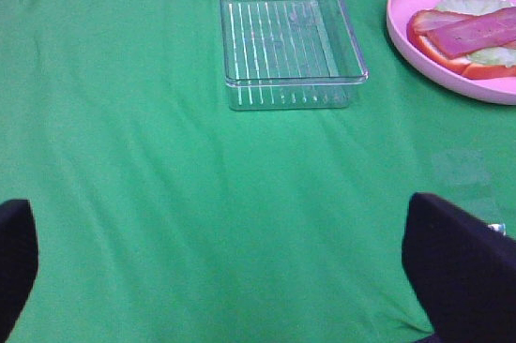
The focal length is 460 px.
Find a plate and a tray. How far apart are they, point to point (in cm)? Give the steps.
Plate: pixel (447, 81), depth ≈ 46.6 cm
Tray: pixel (293, 81), depth ≈ 43.0 cm
Gap in the image plane ≈ 15.9 cm
Depth gap = 46.6 − 43.0 = 3.6 cm
Distance = √(gap in the image plane² + depth gap²) = √(15.9² + 3.6²) = 16.3 cm
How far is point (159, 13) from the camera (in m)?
0.554
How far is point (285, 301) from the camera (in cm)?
34.6
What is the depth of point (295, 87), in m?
0.455
